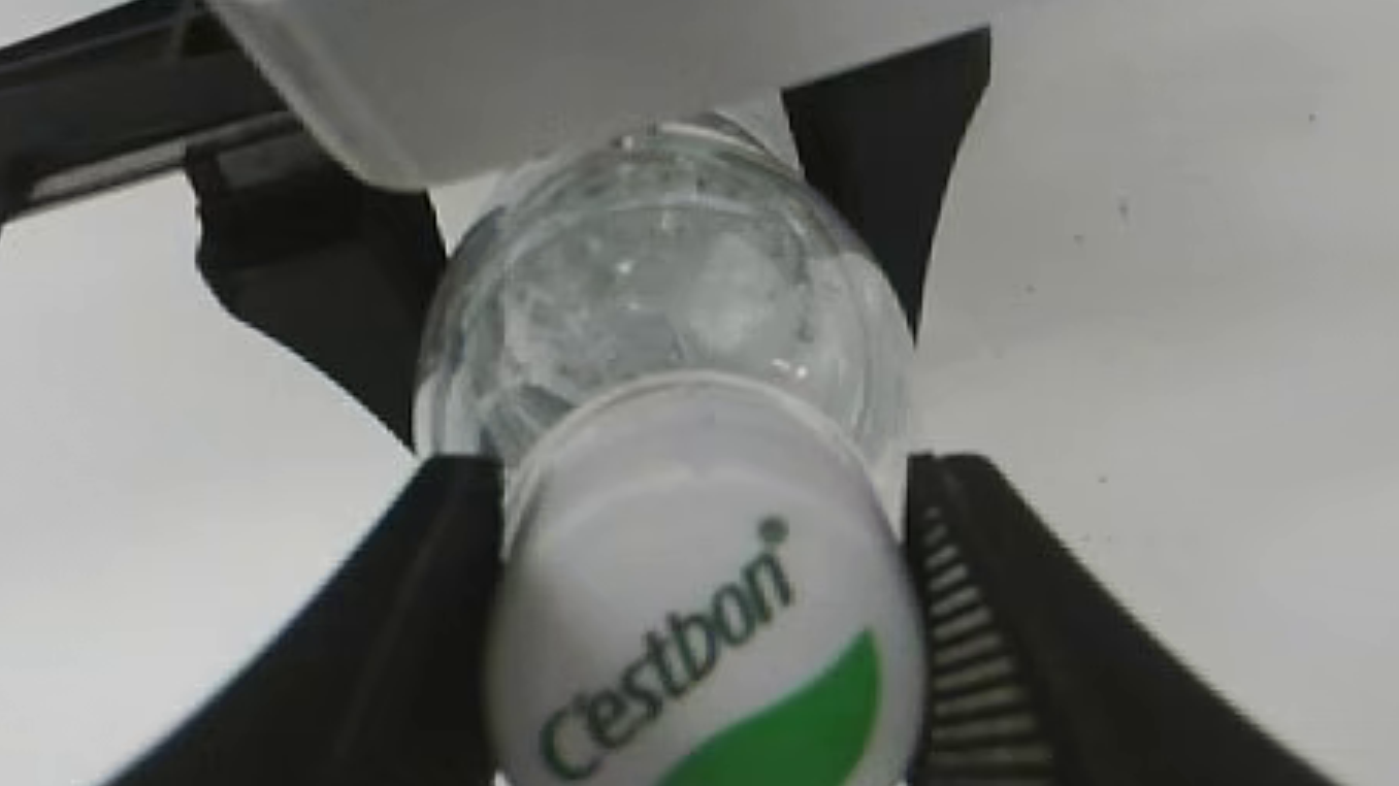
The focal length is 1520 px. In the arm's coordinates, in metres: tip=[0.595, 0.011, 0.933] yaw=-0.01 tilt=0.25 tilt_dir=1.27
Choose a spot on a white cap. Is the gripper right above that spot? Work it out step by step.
White cap: at (701, 635)
Spot straight below the gripper: (709, 572)
Error right in the picture: about -0.003 m
Error up in the picture: about 0.006 m, after correcting for the viewing angle (in raw pixels, the point is below the landing spot)
Picture right, in the arm's axes = (cos(yaw), sin(yaw)) = (cos(-0.01), sin(-0.01)) = (1.000, -0.010)
Picture up, in the arm's axes = (-sin(yaw), cos(yaw)) = (0.010, 1.000)
Move = error right * picture right + error up * picture up = -0.003 * (1.000, -0.010) + 0.006 * (0.010, 1.000) = (-0.003, 0.006) m
Goal = tip + move = (0.595, 0.011) + (-0.003, 0.006) = (0.592, 0.017) m
Distance to move = sqrt((-0.003)^2 + 0.006^2) = 0.007 m
Lined up (within 0.02 m)? 0.007 < 0.02, so yes
